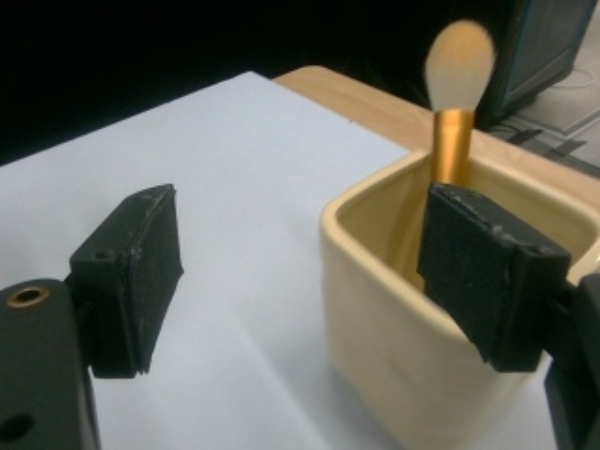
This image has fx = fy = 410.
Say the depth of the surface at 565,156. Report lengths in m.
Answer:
About 1.499 m.
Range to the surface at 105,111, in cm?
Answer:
56.0 cm from the camera.
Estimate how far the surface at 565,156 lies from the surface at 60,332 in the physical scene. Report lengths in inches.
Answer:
Roughly 69.1 in.
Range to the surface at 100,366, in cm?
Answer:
Roughly 7.6 cm.
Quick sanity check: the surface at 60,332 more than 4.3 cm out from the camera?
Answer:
Yes
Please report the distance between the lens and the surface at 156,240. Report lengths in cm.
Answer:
About 8.8 cm from the camera.
